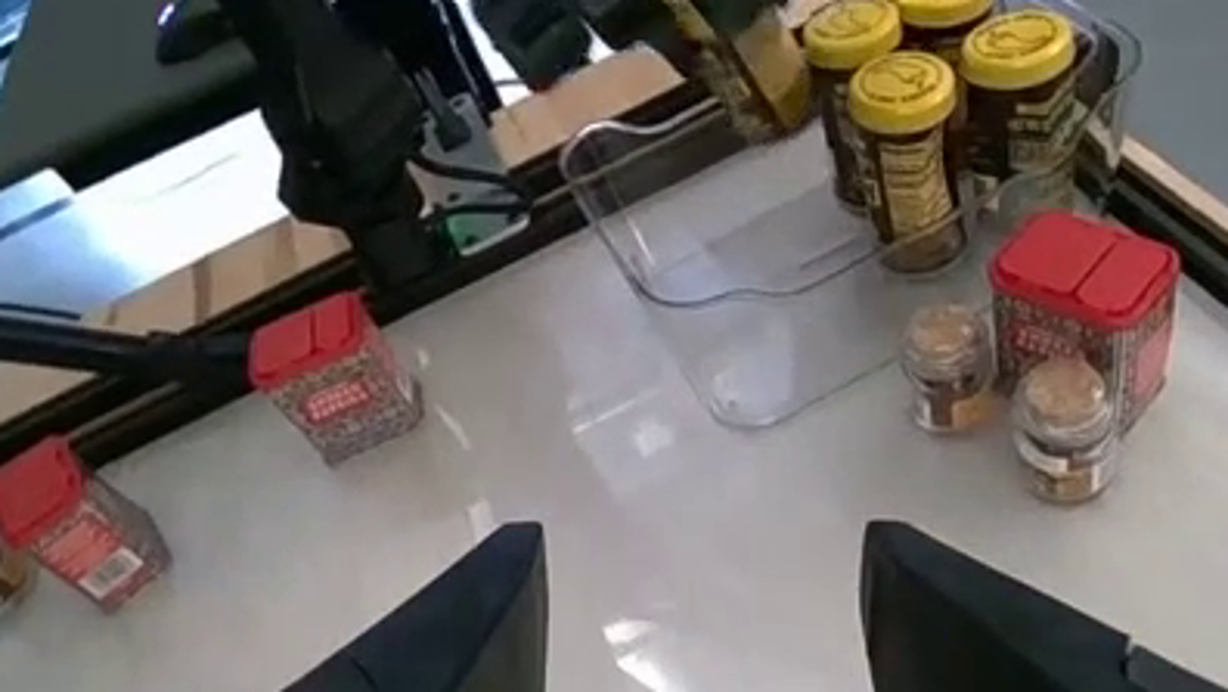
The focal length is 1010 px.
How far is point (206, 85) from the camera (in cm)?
88.0
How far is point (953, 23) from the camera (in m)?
0.51
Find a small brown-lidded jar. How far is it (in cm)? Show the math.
Position in the image: (950, 355)
Opposite edges: (939, 305), (955, 431)
Apparent span = √((955 - 939)² + (431 - 305)²) = 127 px
Physical span ≈ 6.0 cm
Depth = focal length × physical span / apparent span = 1010 × 6.0 / 127 = 47.7 cm
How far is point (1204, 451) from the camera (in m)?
0.43
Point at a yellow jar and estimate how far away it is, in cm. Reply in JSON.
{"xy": [854, 32], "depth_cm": 51.1}
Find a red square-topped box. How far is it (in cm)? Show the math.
Position in the image: (1086, 280)
Opposite edges: (991, 281), (1170, 344)
Apparent span = √((1170 - 991)² + (344 - 281)²) = 190 px
Physical span ≈ 7.9 cm
Depth = focal length × physical span / apparent span = 1010 × 7.9 / 190 = 42.0 cm
